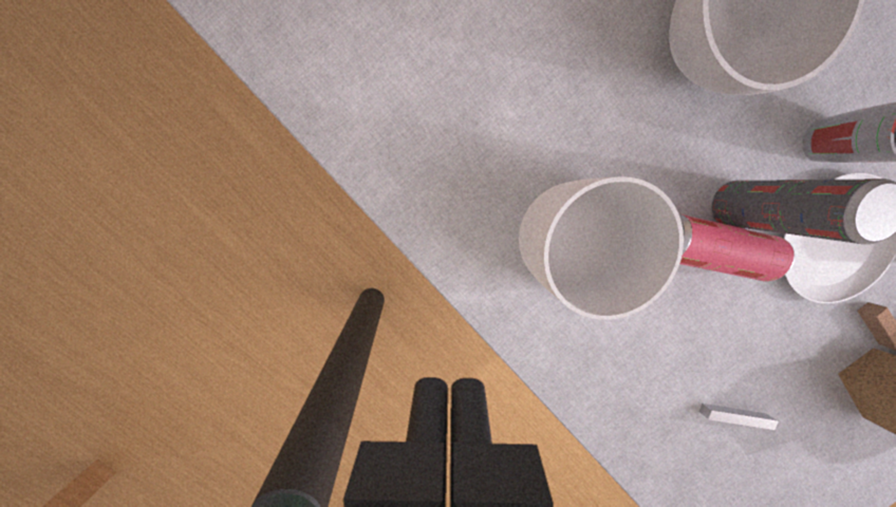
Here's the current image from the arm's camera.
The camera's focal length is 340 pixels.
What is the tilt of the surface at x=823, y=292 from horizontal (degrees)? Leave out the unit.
23
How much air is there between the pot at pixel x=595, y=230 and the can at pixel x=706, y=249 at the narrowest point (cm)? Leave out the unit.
3
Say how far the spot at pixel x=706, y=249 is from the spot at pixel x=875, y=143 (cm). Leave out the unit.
18
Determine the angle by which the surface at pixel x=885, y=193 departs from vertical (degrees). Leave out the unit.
90
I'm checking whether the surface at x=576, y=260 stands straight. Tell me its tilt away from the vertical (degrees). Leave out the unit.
90
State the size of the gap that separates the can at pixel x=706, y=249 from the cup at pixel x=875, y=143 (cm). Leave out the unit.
10
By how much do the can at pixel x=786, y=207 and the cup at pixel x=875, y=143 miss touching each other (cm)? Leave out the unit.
7
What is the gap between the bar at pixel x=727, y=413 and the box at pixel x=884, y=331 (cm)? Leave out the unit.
17
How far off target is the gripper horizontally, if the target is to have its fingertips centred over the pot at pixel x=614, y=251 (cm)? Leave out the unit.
17
